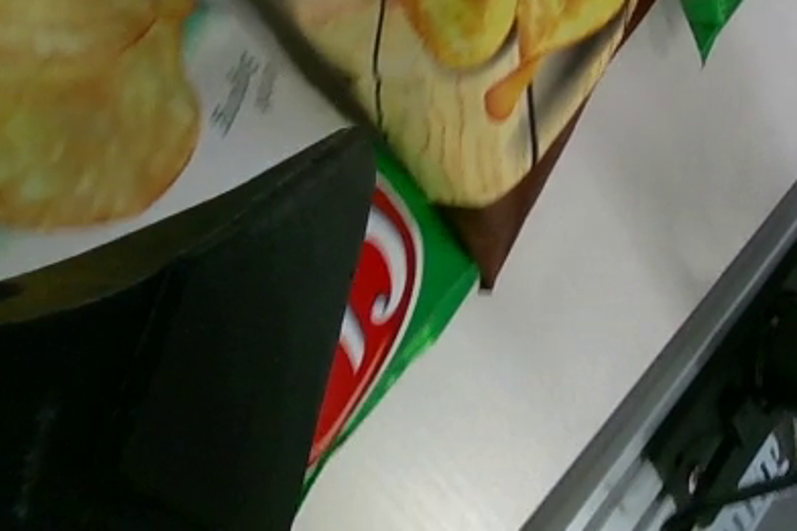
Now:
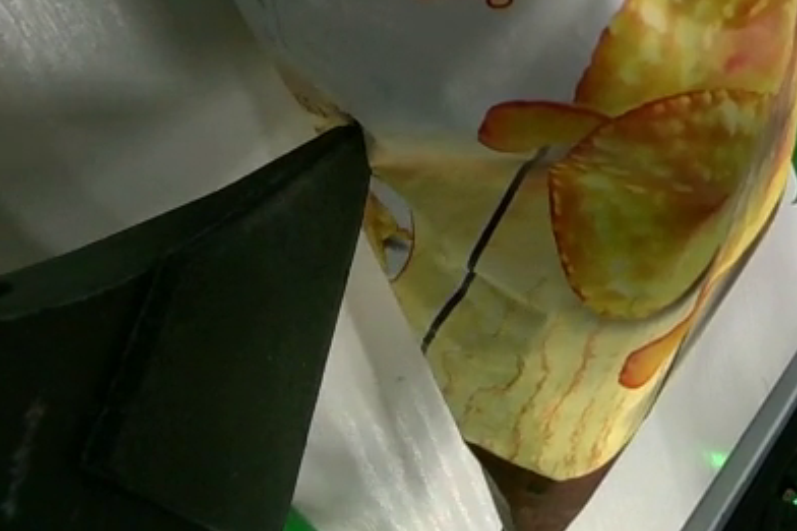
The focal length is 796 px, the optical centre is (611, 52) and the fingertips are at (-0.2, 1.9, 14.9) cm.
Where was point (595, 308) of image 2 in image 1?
[451, 65]
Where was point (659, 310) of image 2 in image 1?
[491, 57]
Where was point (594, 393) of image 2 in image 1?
[477, 130]
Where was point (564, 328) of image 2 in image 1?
[439, 84]
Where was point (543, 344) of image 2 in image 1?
[432, 101]
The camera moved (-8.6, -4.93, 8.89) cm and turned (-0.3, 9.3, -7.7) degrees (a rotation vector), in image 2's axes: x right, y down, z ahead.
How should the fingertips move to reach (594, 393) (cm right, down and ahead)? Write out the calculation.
Match in image 1: (477, 130)
Lens distortion: small
Without the rotation = (477, 130) rotated by (0.3, -9.3, 7.7) degrees = (330, 101)
Shift in y = 101 - 393 = -292 px
Pixels from centre = 101 - 52 = 49 px
Depth = (focal length * move down - pixels from centre * move ahead) / shift = (796 * (-4.93) - 49 * 8.89) / (-292) = (-3924.28 - 435.61) / (-292) = -4359.89 / (-292) = 14.9 cm
Right of the camera = (x - centre x) * depth / focal length = (594 - 611) * 14.9 / 796 = -0.3 cm
Down from the camera = (y - centre y) * depth / focal length = (393 - 52) * 14.9 / 796 = 6.4 cm
From the fingertips = (right, down, depth) - fingertips = (-0.3, 6.4, 14.9) - (-0.2, 1.9, 14.9) = (-0.1, 4.5, 0.0) cm
Between the fingers? no
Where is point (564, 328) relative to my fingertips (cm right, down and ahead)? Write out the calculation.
Match in image 1: (439, 84)
Lens distortion: small
Without the rotation = (439, 84) rotated by (0.3, -9.3, 7.7) degrees = (295, 48)
Shift in y = 48 - 328 = -280 px
Pixels from centre = 48 - 52 = -4 px
Depth = (focal length * move down - pixels from centre * move ahead) / shift = (796 * (-4.93) - (-4) * 8.89) / (-280) = (-3924.28 - (-35.56)) / (-280) = -3888.72 / (-280) = 13.9 cm
Right of the camera = (x - centre x) * depth / focal length = (564 - 611) * 13.9 / 796 = -0.8 cm
Down from the camera = (y - centre y) * depth / focal length = (328 - 52) * 13.9 / 796 = 4.8 cm
From the fingertips = (right, down, depth) - fingertips = (-0.8, 4.8, 13.9) - (-0.2, 1.9, 14.9) = (-0.6, 2.9, -1.0) cm
Between the fingers? maybe
